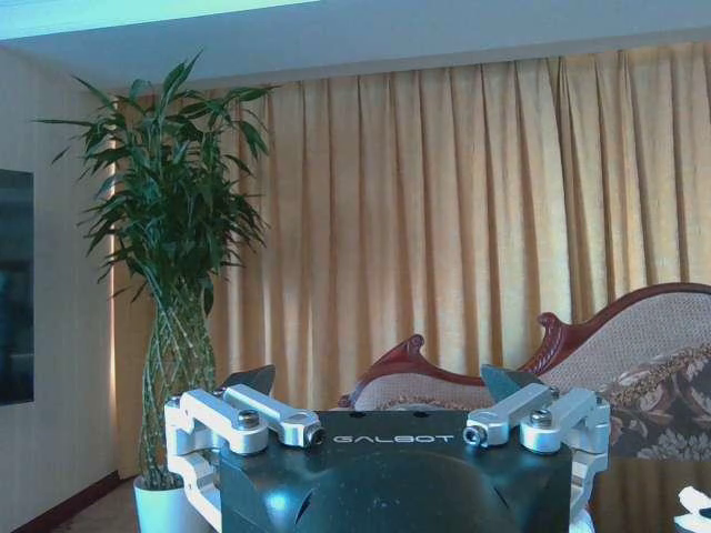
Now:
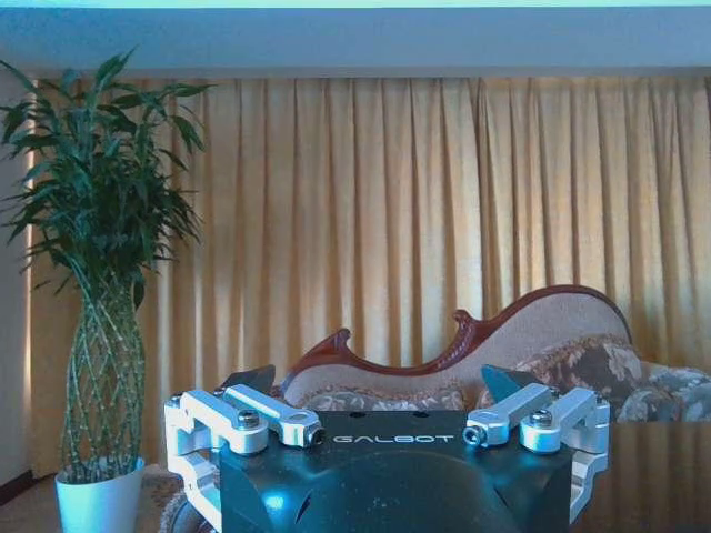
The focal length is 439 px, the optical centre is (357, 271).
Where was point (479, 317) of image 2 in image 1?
[568, 321]
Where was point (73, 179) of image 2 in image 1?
[144, 188]
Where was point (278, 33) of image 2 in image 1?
[339, 27]
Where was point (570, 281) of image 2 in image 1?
[677, 278]
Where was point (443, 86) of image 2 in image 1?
[518, 69]
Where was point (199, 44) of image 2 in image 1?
[261, 48]
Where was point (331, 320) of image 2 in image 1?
[403, 325]
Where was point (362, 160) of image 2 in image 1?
[431, 155]
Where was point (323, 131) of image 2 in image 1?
[389, 128]
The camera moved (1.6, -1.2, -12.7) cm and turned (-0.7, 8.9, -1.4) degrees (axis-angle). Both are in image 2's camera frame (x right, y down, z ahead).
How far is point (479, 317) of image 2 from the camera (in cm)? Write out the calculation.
Same point in image 1: (568, 321)
Lens distortion: small
Without the rotation = (568, 321) rotated by (0.7, -8.9, 1.4) degrees = (488, 317)
Parallax in x = 488 - 479 = 9 px, too small to triangulate
Depth by eye ~ 252.8 cm
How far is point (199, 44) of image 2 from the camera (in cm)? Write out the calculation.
Same point in image 1: (261, 48)
Lens distortion: small
Without the rotation = (261, 48) rotated by (0.7, -8.9, 1.4) degrees = (192, 27)
Parallax in y = 27 - 44 = -17 px
Pixels from centre = 27 - 271 = -244 px
Depth = (focal length * move down - pixels from centre * move ahead) / parallax = (439 * (-1.2) - (-244) * (-12.7)) / (-17) = (-526.8 - 3098.8) / (-17) = -3625.6 / (-17) = 213.3 cm
